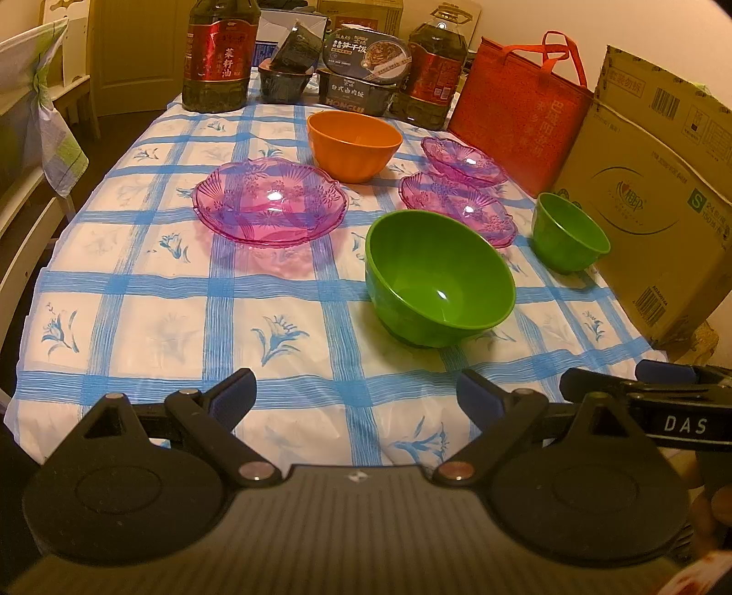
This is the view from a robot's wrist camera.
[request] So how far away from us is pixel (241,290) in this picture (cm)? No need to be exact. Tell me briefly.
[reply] The depth of pixel (241,290) is 32 cm.
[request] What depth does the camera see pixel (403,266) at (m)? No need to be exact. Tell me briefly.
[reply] The camera is separated from pixel (403,266) by 0.36 m.
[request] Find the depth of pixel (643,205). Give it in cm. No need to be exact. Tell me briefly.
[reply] The estimated depth of pixel (643,205) from the camera is 41 cm.
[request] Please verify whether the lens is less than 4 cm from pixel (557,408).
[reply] nope
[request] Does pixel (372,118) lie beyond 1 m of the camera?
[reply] nope
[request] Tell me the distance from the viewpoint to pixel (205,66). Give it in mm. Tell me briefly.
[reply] Pixel (205,66) appears at a camera distance of 542 mm.
